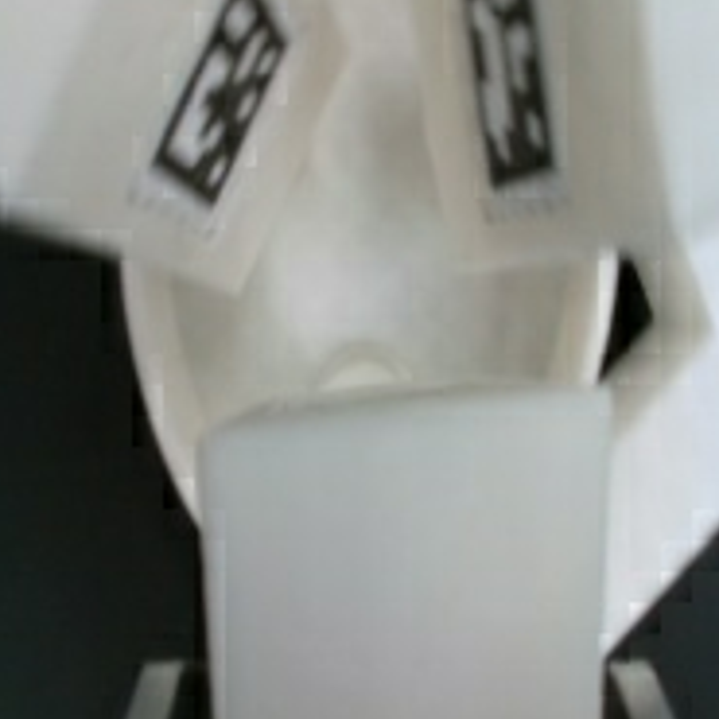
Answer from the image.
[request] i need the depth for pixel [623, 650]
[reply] 157 millimetres.
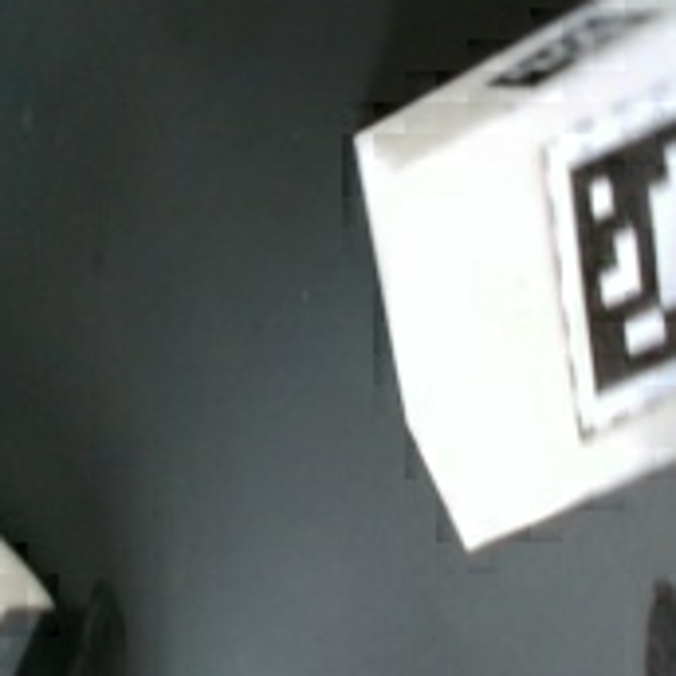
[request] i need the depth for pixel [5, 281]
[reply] 132 millimetres.
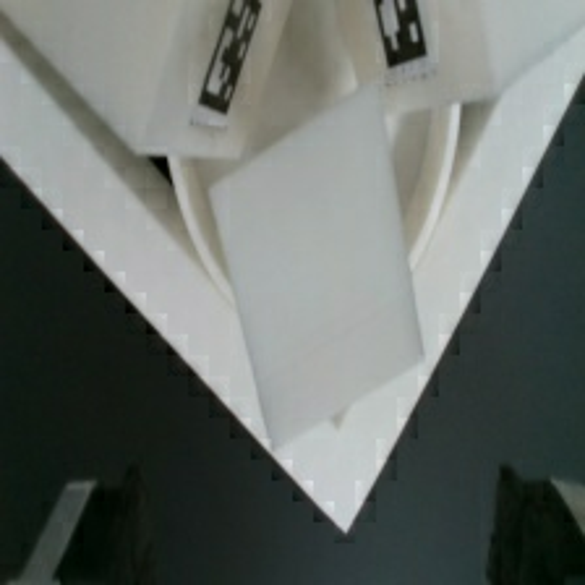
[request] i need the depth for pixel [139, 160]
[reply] 158 millimetres.
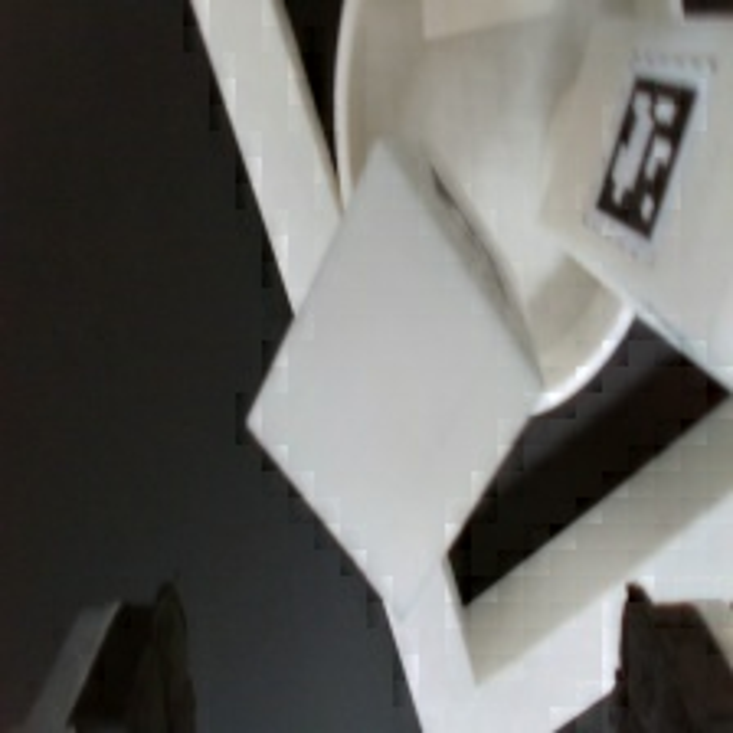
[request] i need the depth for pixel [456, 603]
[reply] 183 millimetres.
